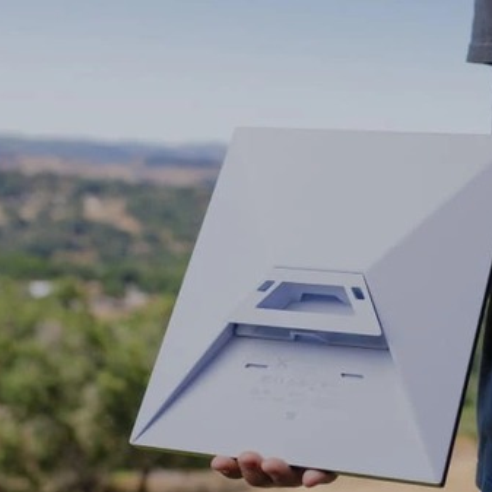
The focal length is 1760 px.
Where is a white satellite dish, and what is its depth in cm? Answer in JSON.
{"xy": [333, 301], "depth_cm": 161.3}
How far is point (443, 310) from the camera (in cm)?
156.9
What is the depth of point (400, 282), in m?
1.585
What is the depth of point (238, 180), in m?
1.691
